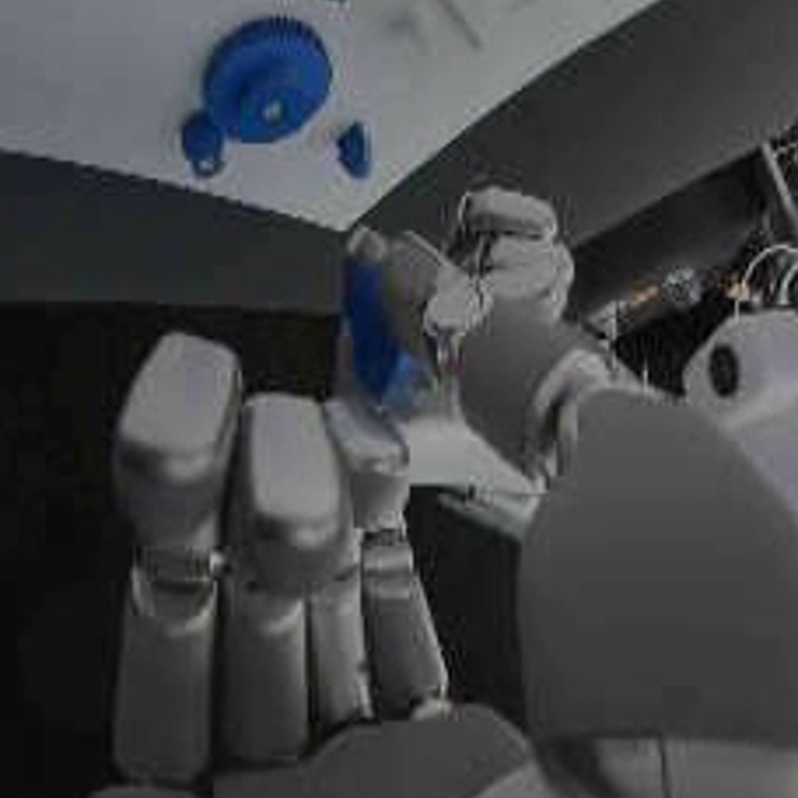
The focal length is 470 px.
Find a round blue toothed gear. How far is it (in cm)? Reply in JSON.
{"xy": [264, 82], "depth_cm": 17.3}
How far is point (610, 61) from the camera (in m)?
0.286
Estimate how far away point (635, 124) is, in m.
0.388
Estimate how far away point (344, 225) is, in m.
0.357
